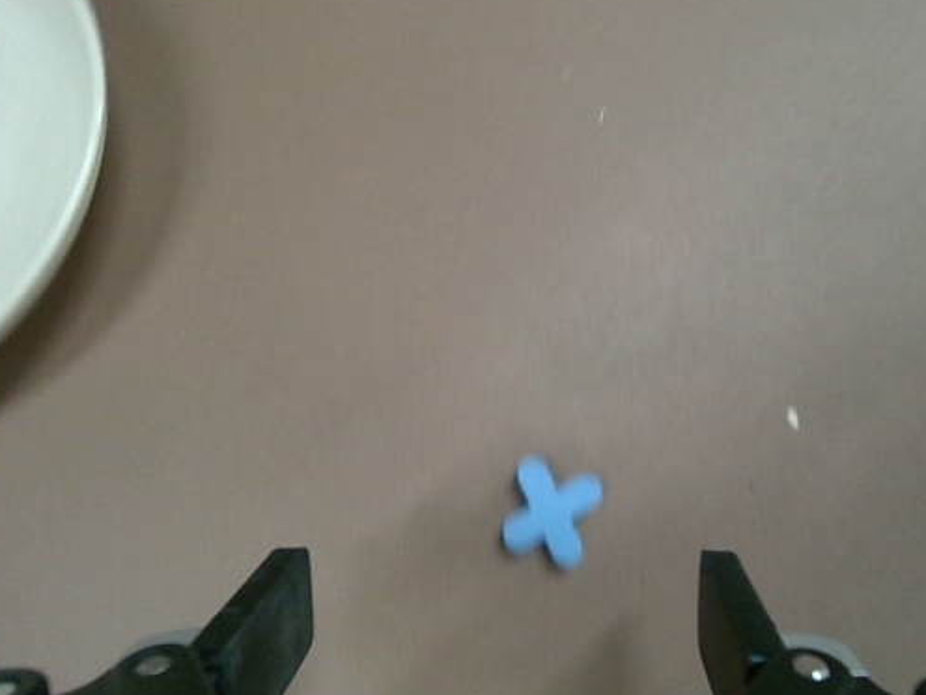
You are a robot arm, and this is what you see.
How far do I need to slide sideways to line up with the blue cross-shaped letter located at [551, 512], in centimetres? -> right: 1.1 cm
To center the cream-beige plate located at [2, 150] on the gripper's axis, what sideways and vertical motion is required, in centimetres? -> left: 15.5 cm, then up: 11.0 cm
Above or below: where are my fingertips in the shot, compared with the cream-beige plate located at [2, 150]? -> below
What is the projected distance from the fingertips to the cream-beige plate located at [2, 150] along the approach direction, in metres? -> ~0.062 m
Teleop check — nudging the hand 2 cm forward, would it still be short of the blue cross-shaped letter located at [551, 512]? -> yes
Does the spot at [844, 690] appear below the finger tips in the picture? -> yes
